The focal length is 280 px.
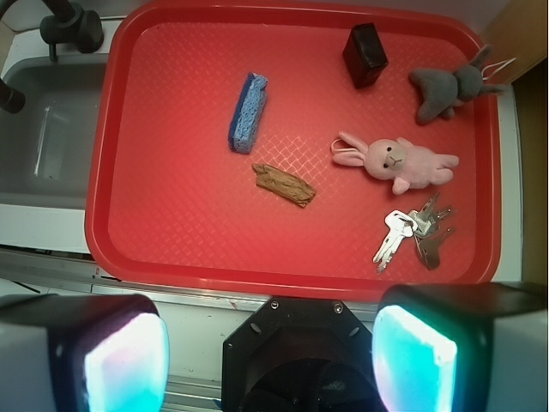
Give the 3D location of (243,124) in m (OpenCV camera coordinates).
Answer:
(-0.017, -0.082, 0.273)

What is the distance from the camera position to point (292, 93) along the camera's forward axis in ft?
0.958

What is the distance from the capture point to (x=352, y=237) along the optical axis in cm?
27.6

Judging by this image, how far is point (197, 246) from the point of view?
282 millimetres

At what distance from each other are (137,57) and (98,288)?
25.9 centimetres

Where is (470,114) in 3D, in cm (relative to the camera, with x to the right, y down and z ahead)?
(21.9, -10.0, 27.9)

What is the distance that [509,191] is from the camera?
10.84 inches

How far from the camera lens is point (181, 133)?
0.294 m

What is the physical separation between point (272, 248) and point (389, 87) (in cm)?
20.7

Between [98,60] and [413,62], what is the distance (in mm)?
363

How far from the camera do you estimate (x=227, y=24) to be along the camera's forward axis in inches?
12.04

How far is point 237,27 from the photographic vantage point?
0.999ft

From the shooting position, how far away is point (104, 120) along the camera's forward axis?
11.38 inches

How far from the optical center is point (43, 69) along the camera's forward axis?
0.333m

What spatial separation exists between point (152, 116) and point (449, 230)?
0.324 meters

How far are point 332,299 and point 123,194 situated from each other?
235 mm

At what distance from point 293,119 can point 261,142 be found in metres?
0.041

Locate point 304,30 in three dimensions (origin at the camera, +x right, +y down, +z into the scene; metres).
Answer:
(0.047, -0.196, 0.300)
